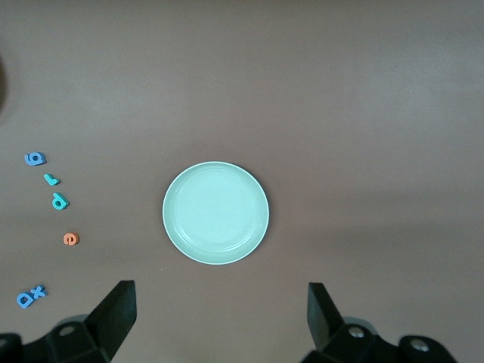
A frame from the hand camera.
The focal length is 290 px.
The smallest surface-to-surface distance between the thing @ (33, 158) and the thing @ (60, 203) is 59mm.
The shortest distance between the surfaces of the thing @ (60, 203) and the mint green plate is 193mm.
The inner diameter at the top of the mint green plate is 187mm.
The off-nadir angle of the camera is 9°.
